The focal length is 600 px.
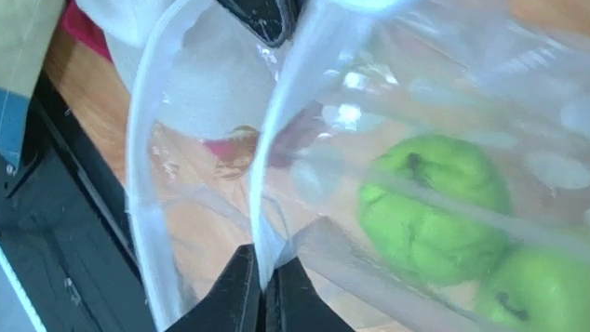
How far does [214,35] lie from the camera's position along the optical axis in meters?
0.357

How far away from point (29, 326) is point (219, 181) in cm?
25.6

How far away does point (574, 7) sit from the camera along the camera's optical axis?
1.223 feet

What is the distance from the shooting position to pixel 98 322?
523mm

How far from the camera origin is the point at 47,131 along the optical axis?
1.872 feet

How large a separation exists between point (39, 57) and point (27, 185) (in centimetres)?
13.3

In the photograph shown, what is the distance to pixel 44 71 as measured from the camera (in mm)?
578

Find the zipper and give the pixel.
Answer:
(259, 181)

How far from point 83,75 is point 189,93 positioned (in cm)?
18.5

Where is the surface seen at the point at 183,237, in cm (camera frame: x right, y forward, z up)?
(-9.2, 49.1, -6.0)

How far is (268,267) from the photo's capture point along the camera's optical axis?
0.126 m

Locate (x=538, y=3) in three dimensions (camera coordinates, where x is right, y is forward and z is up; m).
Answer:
(0.150, 0.382, 0.100)

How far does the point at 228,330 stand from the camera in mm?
90

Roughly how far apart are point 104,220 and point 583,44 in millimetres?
402

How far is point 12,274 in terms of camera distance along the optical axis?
57.6cm
